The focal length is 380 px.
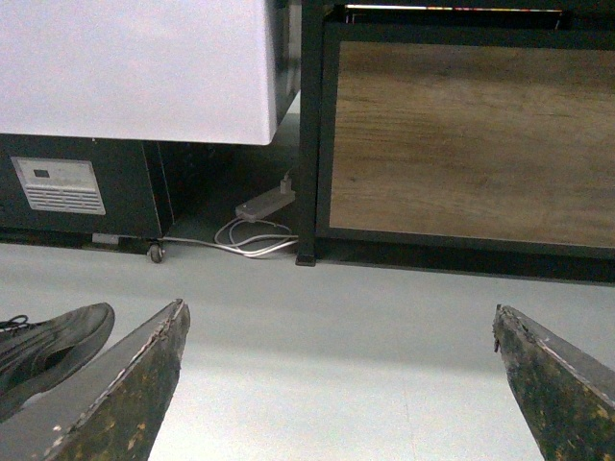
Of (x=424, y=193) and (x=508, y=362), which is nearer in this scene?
(x=508, y=362)

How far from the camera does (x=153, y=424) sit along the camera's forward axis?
0.08 meters

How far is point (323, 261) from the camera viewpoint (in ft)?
3.26

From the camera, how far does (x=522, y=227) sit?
2.826ft

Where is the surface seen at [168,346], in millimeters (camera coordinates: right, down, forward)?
(-31, 25, 86)

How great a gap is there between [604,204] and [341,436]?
28.71 inches

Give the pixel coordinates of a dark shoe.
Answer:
(43, 347)

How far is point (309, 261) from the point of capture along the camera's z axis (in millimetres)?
968

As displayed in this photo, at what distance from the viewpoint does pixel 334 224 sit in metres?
0.91

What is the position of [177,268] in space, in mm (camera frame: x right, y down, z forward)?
(-325, 86, 961)

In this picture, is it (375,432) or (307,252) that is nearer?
(375,432)

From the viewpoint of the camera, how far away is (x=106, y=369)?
2.77 inches

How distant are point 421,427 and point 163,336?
67.5cm

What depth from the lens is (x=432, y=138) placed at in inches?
30.55

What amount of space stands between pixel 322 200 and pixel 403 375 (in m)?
0.41

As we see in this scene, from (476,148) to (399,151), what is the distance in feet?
0.51

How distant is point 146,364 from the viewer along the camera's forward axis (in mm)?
77
